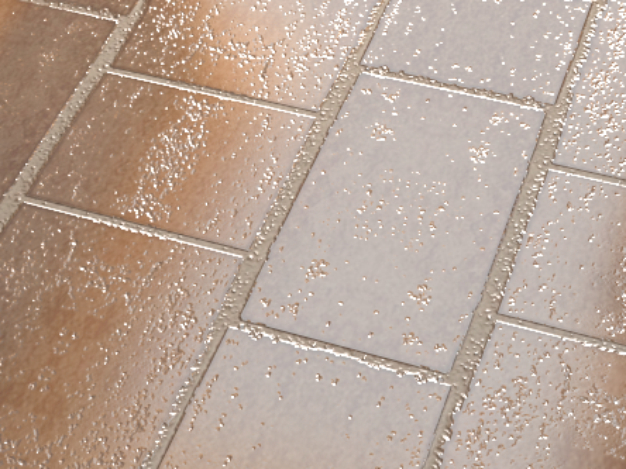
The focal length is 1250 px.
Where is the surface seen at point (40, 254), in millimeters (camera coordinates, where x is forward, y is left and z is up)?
(2072, 433, -31)

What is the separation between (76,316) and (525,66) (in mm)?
858

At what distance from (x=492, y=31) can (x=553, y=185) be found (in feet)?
1.19

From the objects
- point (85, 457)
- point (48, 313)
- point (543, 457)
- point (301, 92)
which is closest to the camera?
point (543, 457)

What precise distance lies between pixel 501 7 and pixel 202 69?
0.55 meters

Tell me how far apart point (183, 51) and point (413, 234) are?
1.96 ft

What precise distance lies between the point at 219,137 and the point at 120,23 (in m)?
0.35

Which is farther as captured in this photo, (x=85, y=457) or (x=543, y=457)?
(x=85, y=457)

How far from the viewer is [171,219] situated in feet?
6.80

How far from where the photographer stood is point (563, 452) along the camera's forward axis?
1731 mm

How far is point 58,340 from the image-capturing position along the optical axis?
1.97 metres

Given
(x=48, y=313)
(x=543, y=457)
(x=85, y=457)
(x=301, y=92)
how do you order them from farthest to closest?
1. (x=301, y=92)
2. (x=48, y=313)
3. (x=85, y=457)
4. (x=543, y=457)

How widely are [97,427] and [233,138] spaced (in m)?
0.55

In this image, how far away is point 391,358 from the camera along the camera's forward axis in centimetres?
186

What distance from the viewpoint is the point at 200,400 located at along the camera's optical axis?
1870 millimetres

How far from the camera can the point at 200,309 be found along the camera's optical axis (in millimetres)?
1964

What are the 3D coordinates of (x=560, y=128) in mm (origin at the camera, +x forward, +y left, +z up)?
(2064, -414, 177)

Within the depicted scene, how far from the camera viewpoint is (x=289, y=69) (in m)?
2.23

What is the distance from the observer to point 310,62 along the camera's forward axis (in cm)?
223

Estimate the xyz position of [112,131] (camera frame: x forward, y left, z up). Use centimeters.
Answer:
(220, 34, 18)

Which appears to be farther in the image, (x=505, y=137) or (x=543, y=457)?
(x=505, y=137)

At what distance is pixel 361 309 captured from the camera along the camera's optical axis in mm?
1919

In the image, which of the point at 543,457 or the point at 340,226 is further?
the point at 340,226
